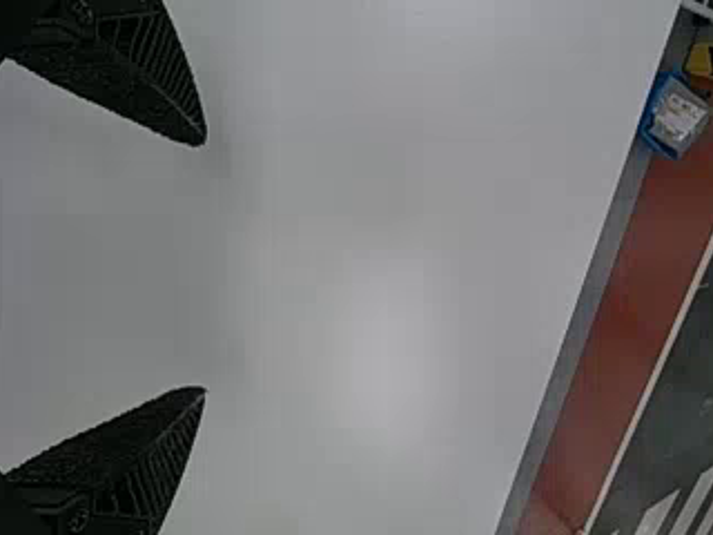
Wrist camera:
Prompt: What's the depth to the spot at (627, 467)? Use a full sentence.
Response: The distance from the camera to the spot at (627, 467) is 309.1 centimetres.

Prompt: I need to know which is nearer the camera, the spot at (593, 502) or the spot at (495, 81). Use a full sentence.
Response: In this photo, of the spot at (593, 502) and the spot at (495, 81), the one closer to the camera is the spot at (495, 81).

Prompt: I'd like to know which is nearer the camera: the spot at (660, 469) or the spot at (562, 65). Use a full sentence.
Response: Comparing how far the spot at (660, 469) and the spot at (562, 65) are from the camera, the nearer is the spot at (562, 65).

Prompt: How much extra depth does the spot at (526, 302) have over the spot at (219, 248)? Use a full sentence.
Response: From the camera, the spot at (526, 302) is more distant than the spot at (219, 248) by 7.5 centimetres.

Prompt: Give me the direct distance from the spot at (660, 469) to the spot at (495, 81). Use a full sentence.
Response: Measured in 3D, the distance from the spot at (660, 469) to the spot at (495, 81) is 429.3 centimetres.

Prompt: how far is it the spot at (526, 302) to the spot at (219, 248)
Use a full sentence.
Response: Measured point to point, the spot at (526, 302) and the spot at (219, 248) are 24.6 centimetres apart.

